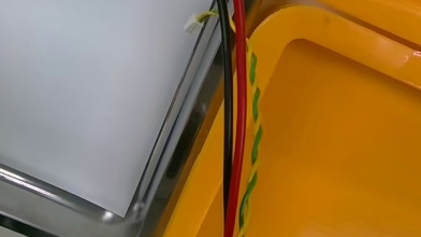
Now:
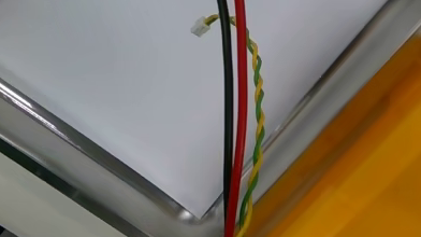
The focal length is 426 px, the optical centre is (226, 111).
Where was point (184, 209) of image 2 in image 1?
[108, 212]
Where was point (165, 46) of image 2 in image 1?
[47, 66]
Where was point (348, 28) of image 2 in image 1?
[198, 10]
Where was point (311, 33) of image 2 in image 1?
[168, 23]
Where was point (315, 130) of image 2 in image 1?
[189, 110]
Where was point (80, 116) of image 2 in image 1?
out of view
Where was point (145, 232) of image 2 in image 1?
out of view
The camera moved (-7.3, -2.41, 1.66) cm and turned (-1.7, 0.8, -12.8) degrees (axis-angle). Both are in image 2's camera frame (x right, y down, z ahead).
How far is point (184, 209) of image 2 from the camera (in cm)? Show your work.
Match in image 1: (108, 212)
Lens distortion: small
Corrected for the turn = (108, 212) rotated by (1.7, -0.8, 12.8) degrees = (84, 170)
Disparity in x = 84 - 184 = -100 px
Pixels from centre = 84 - 226 = -142 px
Depth = (focal length * move right - pixels from centre * move ahead) / disparity = (426 * (-7.3) - (-142) * 1.66) / (-100) = (-3109.8 - (-235.72)) / (-100) = -2874.08 / (-100) = 28.7 cm
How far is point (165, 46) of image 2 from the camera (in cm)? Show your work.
Match in image 1: (47, 66)
Lens distortion: small
Corrected for the turn = (47, 66) rotated by (1.7, -0.8, 12.8) degrees = (55, 13)
Disparity in x = 55 - 165 = -110 px
Pixels from centre = 55 - 226 = -171 px
Depth = (focal length * move right - pixels from centre * move ahead) / disparity = (426 * (-7.3) - (-171) * 1.66) / (-110) = (-3109.8 - (-283.86)) / (-110) = -2825.94 / (-110) = 25.7 cm
